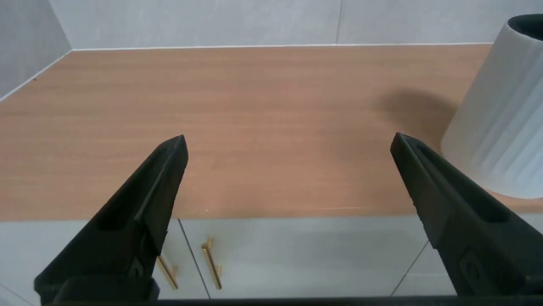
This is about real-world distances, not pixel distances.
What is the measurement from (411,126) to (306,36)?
45.3 centimetres

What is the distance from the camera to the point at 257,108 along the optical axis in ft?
1.865

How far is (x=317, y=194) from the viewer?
397 millimetres

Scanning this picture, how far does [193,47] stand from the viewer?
82.5 cm

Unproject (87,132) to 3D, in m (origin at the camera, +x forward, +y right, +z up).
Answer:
(0.511, -0.351, 0.047)

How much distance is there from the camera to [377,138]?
494mm

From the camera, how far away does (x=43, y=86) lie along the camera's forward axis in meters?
0.647

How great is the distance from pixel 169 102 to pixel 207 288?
40.9 cm

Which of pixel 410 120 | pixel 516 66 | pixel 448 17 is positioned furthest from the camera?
pixel 448 17

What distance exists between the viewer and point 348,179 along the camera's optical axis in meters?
0.418

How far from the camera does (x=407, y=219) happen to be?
0.413 m

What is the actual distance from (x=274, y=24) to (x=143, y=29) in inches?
15.00

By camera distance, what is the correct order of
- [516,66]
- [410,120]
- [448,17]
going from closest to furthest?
[516,66]
[410,120]
[448,17]

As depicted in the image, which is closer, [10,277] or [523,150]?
[523,150]

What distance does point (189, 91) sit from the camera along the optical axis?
2.045 feet

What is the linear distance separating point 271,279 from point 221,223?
0.239m

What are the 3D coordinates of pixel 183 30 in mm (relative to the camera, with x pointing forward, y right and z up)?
(791, -259, 370)

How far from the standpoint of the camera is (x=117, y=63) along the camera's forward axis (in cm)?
74.2

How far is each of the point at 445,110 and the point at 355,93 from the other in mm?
185

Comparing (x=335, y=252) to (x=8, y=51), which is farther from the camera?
(x=8, y=51)

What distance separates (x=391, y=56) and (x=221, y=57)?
0.484m

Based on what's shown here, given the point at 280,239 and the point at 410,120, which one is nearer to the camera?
the point at 280,239

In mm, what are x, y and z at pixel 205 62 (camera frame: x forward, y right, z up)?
(742, -182, 258)
